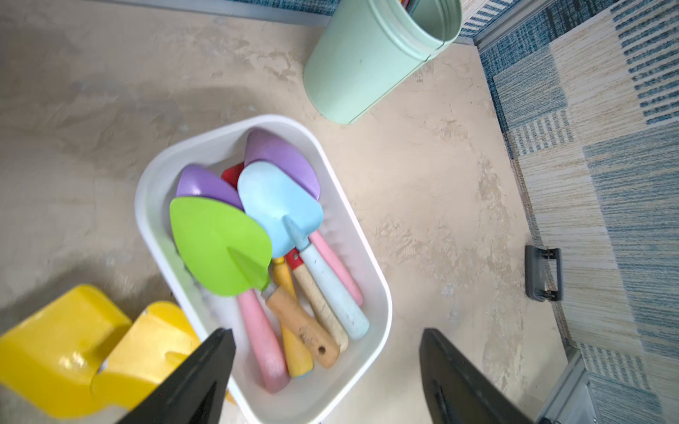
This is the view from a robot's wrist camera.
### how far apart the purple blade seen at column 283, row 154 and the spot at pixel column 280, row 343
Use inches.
They're about 6.9 in apart.

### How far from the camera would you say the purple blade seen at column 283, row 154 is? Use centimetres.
Close to 22.4 cm.

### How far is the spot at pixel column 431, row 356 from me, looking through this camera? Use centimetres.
Around 8.0 cm.

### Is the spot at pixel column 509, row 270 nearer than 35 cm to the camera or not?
no

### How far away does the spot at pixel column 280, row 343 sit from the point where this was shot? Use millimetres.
About 239 mm.

